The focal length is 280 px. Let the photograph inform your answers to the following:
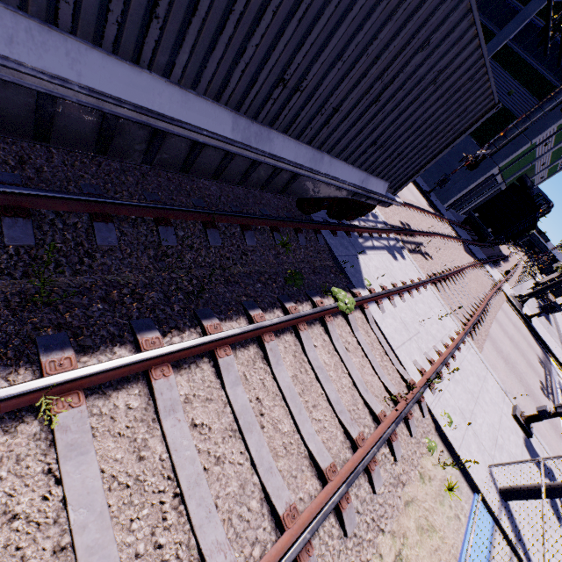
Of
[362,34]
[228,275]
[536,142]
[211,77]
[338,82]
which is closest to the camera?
[211,77]

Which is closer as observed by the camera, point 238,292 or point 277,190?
point 238,292

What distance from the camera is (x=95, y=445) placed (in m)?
2.28

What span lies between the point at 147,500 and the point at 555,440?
47.0ft

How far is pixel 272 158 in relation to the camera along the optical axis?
152 inches

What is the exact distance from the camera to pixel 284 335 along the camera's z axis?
4.29 m

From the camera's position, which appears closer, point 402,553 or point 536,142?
point 402,553

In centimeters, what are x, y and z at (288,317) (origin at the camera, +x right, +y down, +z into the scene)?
(11, 54, 414)

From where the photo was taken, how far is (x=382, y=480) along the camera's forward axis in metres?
3.89

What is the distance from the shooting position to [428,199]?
2384 cm

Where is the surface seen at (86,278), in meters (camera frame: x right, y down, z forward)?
(-2.11, -0.02, 3.04)

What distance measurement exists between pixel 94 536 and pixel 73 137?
326cm

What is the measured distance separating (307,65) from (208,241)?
8.62ft

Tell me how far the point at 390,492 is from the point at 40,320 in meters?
4.80

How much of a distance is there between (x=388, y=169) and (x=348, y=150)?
1791 millimetres

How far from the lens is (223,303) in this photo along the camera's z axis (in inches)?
155

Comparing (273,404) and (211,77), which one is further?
(273,404)

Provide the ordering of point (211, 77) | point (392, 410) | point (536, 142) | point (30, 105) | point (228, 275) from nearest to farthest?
point (30, 105)
point (211, 77)
point (228, 275)
point (392, 410)
point (536, 142)

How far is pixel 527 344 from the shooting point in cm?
1681

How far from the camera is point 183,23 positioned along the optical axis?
2334 mm

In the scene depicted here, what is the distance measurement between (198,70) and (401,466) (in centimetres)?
587

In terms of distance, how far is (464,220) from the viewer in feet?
82.8

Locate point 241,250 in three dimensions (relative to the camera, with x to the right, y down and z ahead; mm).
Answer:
(-687, -521, 4832)
